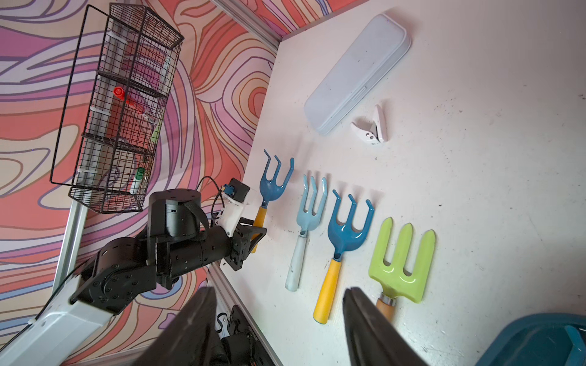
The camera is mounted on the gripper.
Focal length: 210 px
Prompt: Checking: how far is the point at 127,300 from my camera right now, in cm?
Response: About 27.7 cm.

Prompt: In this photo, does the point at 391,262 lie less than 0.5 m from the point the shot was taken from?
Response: Yes.

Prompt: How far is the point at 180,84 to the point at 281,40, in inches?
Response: About 14.0 in.

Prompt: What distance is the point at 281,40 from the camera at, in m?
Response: About 0.683 m.

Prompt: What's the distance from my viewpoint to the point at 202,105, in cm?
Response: About 61.5 cm.

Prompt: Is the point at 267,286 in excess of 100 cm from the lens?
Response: No.

